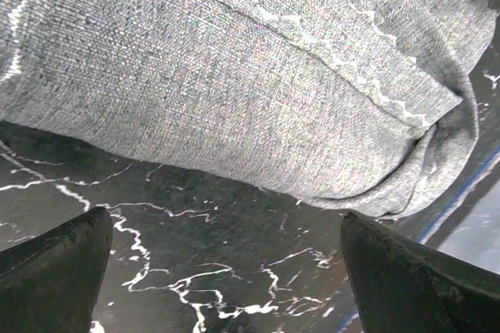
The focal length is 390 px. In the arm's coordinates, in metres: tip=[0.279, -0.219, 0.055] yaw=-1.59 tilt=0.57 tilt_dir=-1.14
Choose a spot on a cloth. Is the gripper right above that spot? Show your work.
Cloth: at (260, 66)
Going straight down, the gripper lands at: (181, 161)
Error right in the image ≈ 0.029 m
Error up in the image ≈ 0.046 m
Image right, in the arm's axes = (cos(yaw), sin(yaw)) = (cos(-1.59), sin(-1.59)) = (-0.019, -1.000)
Image up, in the arm's axes = (-sin(yaw), cos(yaw)) = (1.000, -0.019)
Move = error right · image right + error up · image up = 0.029 · (-0.019, -1.000) + 0.046 · (1.000, -0.019) = (0.045, -0.030) m
New position = tip + move = (0.279, -0.219) + (0.045, -0.030) = (0.324, -0.249) m
Length of the move = √(0.045² + (-0.030)²) = 0.054 m
Lined up (within 0.02 m)? 0.054 ≥ 0.02, so no
